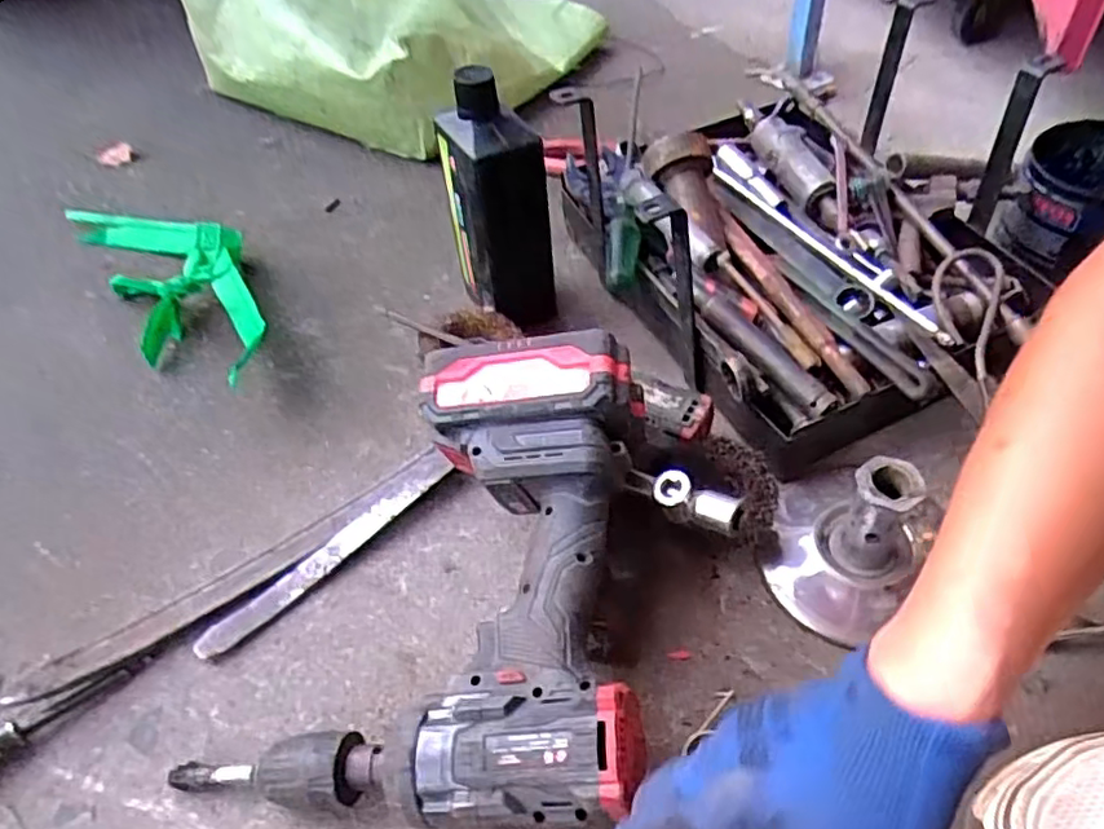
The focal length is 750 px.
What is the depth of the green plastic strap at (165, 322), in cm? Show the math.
Edge pixels: (66, 210), (234, 384)
Actual span ≈ 19.9 cm
Span in the image = sqrt((234 - 66)^2 + (384 - 210)^2) = 242 px
Distance from the camera = focal length * actual span / span in the image = 750 * 19.9 / 242 = 61.7 cm
